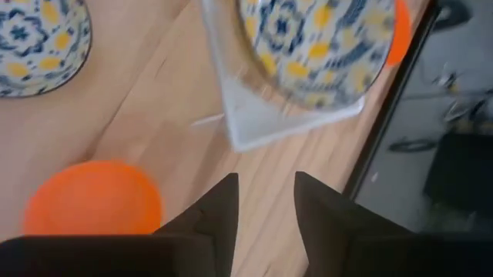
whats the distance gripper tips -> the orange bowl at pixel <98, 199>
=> 24.4 centimetres
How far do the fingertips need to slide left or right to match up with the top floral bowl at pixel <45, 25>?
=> 19.9 centimetres to the left
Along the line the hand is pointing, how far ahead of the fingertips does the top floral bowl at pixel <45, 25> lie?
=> 16.2 centimetres
